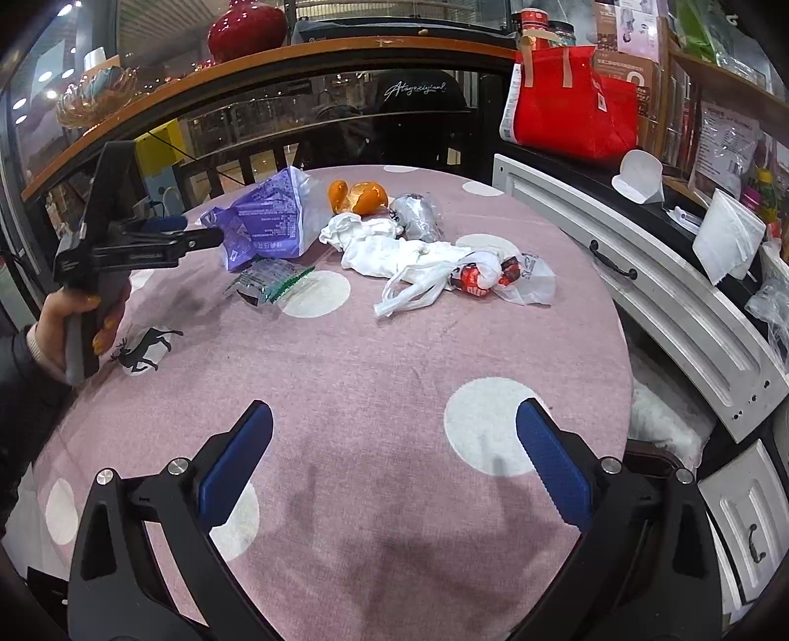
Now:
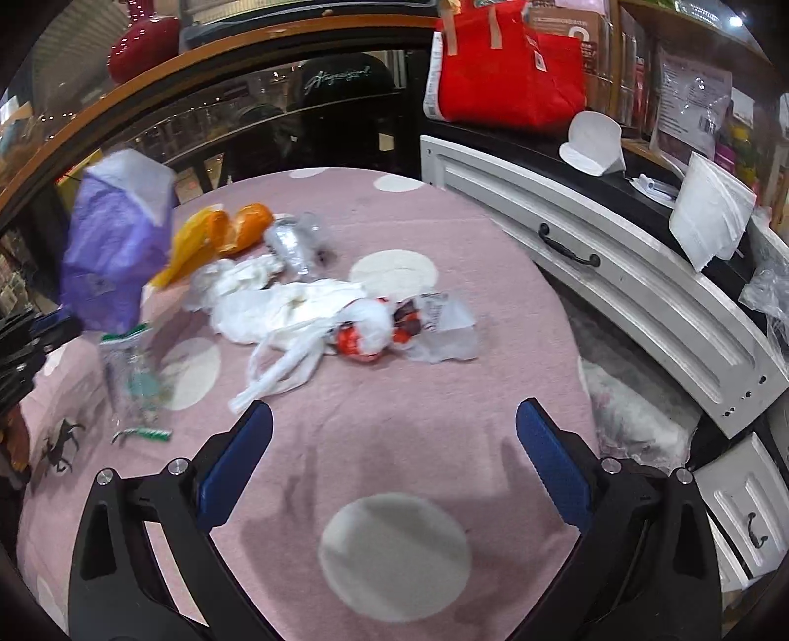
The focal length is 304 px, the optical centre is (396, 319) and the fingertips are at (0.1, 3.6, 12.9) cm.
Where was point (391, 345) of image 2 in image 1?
[496, 286]
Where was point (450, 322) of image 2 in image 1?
[540, 271]
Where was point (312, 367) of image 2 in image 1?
[437, 294]
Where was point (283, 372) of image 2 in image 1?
[417, 292]
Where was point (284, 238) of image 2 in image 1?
[412, 207]
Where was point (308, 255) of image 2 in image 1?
[430, 222]
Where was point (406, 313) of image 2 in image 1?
[510, 264]
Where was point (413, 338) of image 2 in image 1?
[512, 284]
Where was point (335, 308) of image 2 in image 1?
[457, 257]
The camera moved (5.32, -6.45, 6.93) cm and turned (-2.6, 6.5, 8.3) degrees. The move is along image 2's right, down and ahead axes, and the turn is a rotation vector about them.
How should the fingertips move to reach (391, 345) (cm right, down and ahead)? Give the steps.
Match in image 1: (496, 286)
Lens distortion: small
With the camera's turn undone = (496, 286) rotated by (2.6, -6.5, -8.3) degrees = (453, 262)
Disparity in y = 262 - 345 = -83 px
Pixels from centre = 262 - 319 = -57 px
Depth = (focal length · move down - pixels from centre · move ahead) / disparity = (304 · (-6.45) - (-57) · 6.93) / (-83) = (-1960.8 - (-395.01)) / (-83) = -1565.79 / (-83) = 18.9 cm
Right of the camera = (x - centre x) · depth / focal length = (391 - 396) · 18.9 / 304 = -0.3 cm
Down from the camera = (y - centre y) · depth / focal length = (345 - 319) · 18.9 / 304 = 1.6 cm
From the fingertips = (right, down, depth) - fingertips = (-0.3, 1.6, 18.9) - (0.1, 3.6, 12.9) = (-0.4, -2.0, 6.0) cm
Between the fingers? no
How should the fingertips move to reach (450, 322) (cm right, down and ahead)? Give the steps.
Match in image 1: (540, 271)
Lens distortion: too large to triangulate
Estimated depth ≈ 16.2 cm
Right of the camera = (x - centre x) · depth / focal length = (450 - 396) · 16.2 / 304 = 2.9 cm
Down from the camera = (y - centre y) · depth / focal length = (322 - 319) · 16.2 / 304 = 0.2 cm
From the fingertips = (right, down, depth) - fingertips = (2.9, 0.2, 16.2) - (0.1, 3.6, 12.9) = (2.8, -3.4, 3.3) cm
Between the fingers? no
